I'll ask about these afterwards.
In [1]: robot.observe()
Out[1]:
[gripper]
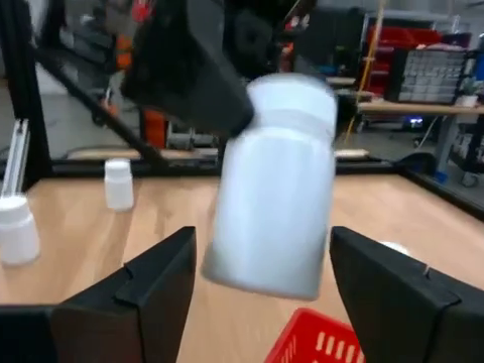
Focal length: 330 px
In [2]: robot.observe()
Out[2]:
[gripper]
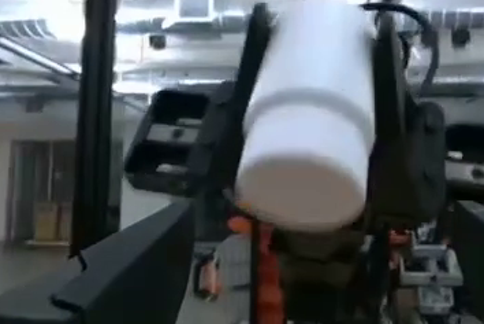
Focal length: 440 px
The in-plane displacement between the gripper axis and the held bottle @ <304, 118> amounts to 0.3cm to the left and 1.5cm up.
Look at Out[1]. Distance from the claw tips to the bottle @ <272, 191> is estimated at 1.7cm.
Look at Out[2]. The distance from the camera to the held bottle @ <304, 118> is 13.5cm.
